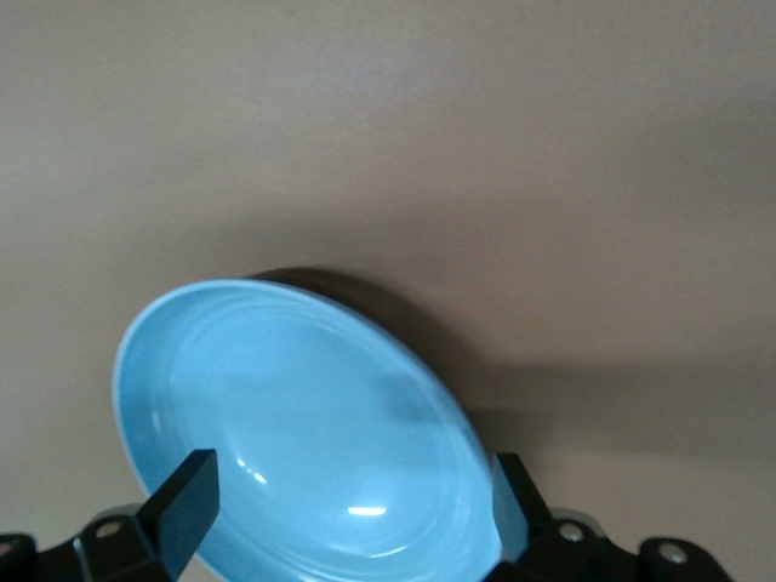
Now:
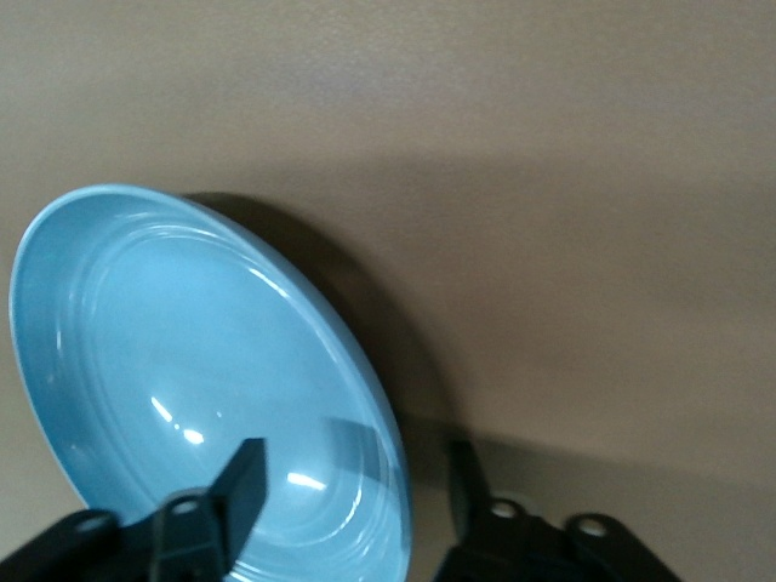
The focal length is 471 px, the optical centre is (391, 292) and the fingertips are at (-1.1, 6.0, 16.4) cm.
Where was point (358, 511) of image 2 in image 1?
[443, 509]
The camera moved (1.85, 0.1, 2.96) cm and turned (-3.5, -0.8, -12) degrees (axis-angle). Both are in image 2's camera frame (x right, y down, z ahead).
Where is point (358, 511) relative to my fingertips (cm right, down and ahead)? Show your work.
Same point in image 1: (443, 509)
Lens distortion: small
Corrected for the turn = (443, 509) rotated by (3.5, 0.8, 12) degrees = (406, 482)
Shift in x = 406 - 358 = 48 px
Pixels from centre = 406 - 391 = 15 px
Depth = (focal length * move right - pixels from centre * move ahead) / shift = (471 * 1.85 - 15 * 2.96) / 48 = (871.35 - 44.4) / 48 = 826.95 / 48 = 17.2 cm
Right of the camera = (x - centre x) * depth / focal length = (358 - 391) * 17.2 / 471 = -1.2 cm
Down from the camera = (y - centre y) * depth / focal length = (511 - 292) * 17.2 / 471 = 8.0 cm
Offset = (right, down, depth) - fingertips = (-1.2, 8.0, 17.2) - (-1.1, 6.0, 16.4) = (-0.1, 2.0, 0.8) cm
Between the fingers? no
